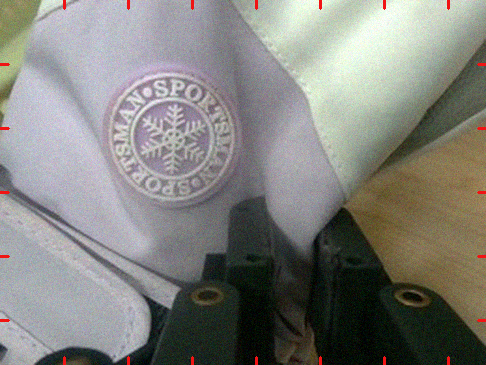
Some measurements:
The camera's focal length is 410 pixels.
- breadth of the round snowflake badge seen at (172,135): 2.8 centimeters
